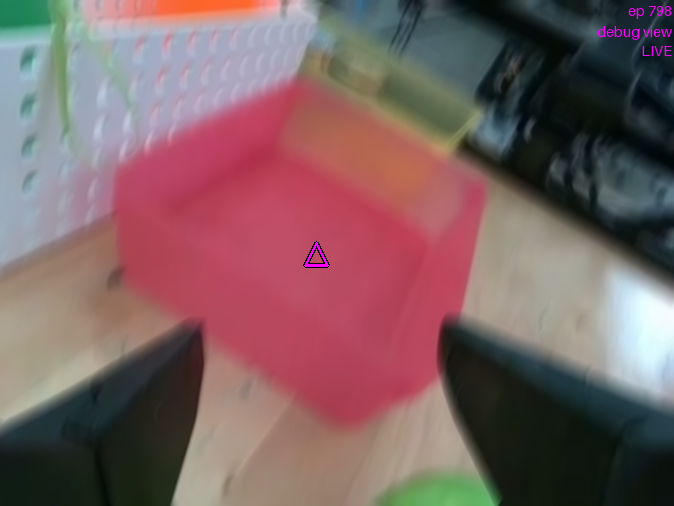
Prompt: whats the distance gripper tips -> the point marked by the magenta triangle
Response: 22.9 centimeters

